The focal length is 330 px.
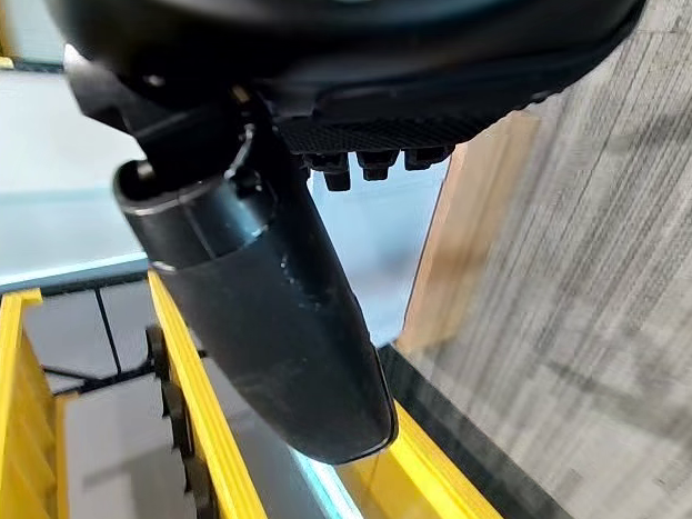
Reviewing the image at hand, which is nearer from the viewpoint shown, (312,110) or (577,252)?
(312,110)

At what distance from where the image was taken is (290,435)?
0.084 meters

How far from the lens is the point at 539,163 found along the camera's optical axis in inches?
26.48

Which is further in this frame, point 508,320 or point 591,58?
point 508,320

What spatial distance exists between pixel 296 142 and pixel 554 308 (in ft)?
2.498

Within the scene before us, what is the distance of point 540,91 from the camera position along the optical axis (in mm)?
63

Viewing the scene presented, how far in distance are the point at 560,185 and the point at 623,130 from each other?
0.122m

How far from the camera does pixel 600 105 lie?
577 millimetres

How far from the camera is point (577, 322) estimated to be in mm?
660

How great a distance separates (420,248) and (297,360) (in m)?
0.581

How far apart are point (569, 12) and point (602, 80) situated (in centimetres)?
70.1

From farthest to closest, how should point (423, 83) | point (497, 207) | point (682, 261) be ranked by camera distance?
point (497, 207) > point (682, 261) > point (423, 83)

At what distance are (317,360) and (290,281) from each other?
0.020m

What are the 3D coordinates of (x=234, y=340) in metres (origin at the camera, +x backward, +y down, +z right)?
(-0.068, 0.016, -0.023)

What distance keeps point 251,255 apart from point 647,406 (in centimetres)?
80.0

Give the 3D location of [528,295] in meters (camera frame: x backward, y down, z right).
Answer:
(-0.728, 0.076, 0.393)

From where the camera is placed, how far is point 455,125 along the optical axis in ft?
0.231

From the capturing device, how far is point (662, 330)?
55.7 centimetres

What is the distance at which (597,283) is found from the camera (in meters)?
0.624

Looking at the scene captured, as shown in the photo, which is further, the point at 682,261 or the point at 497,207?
the point at 497,207

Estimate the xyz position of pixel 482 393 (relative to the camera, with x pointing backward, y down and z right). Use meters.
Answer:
(-0.850, 0.342, 0.348)

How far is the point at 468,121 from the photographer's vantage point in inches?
2.74

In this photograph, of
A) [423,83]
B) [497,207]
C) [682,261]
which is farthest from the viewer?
[497,207]
